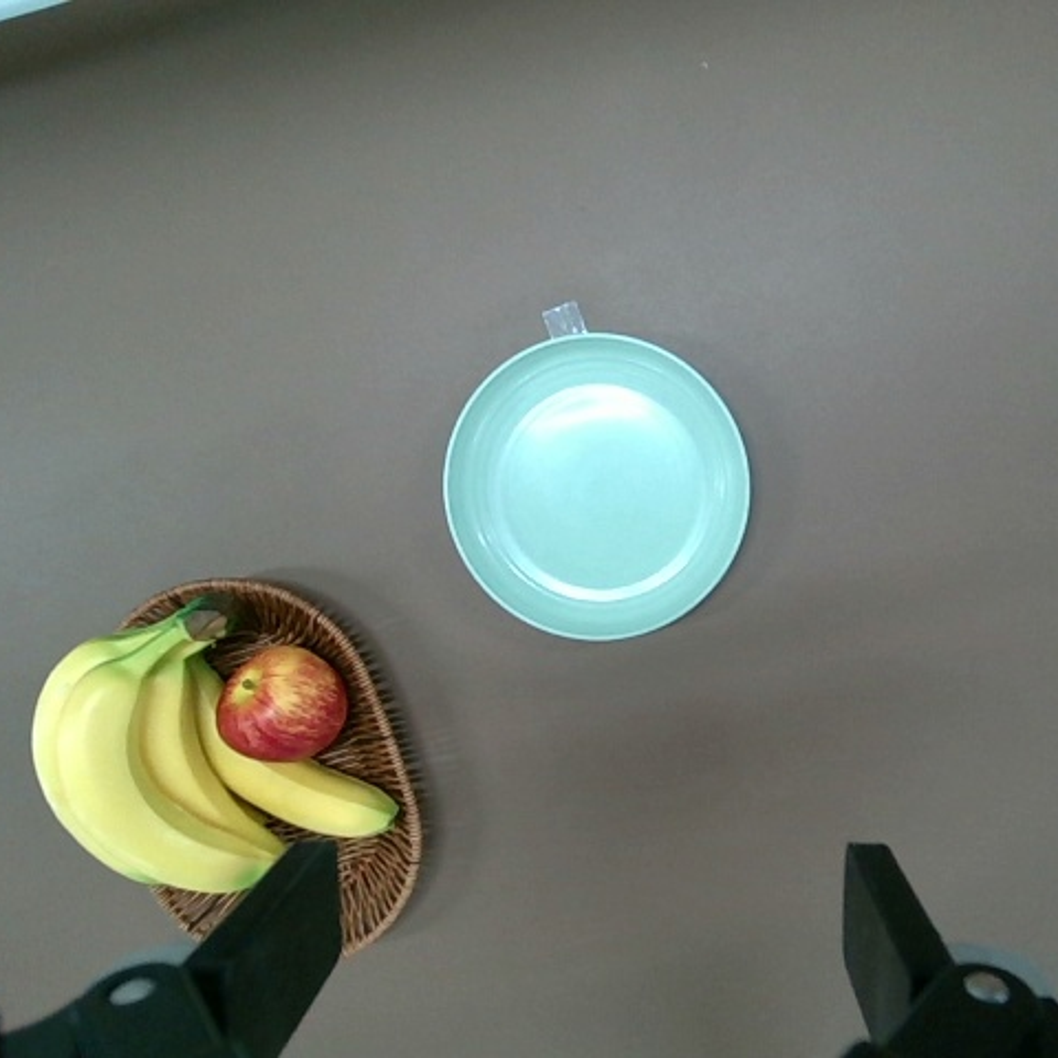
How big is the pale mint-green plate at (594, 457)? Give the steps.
Actual span ≈ 19.7 cm
Edges: (596, 333), (596, 638)
Apparent span = 638 - 333 = 305 px
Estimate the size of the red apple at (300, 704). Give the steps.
Actual span ≈ 7.7 cm
Edges: (219, 704), (347, 704)
Apparent span = 347 - 219 = 128 px
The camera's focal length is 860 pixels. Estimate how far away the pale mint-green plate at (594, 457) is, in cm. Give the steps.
Distance = focal length * actual span / apparent span = 860 * 19.7 / 305 = 55.5 cm
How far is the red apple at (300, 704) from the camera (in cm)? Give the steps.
Distance = focal length * actual span / apparent span = 860 * 7.7 / 128 = 51.7 cm
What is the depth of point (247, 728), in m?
0.529
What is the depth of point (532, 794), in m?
0.601
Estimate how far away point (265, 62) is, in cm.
55.8
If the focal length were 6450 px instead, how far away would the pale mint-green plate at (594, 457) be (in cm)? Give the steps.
Distance = focal length * actual span / apparent span = 6450 * 19.7 / 305 = 416.6 cm
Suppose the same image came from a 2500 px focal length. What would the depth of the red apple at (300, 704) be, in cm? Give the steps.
Distance = focal length * actual span / apparent span = 2500 * 7.7 / 128 = 150.4 cm
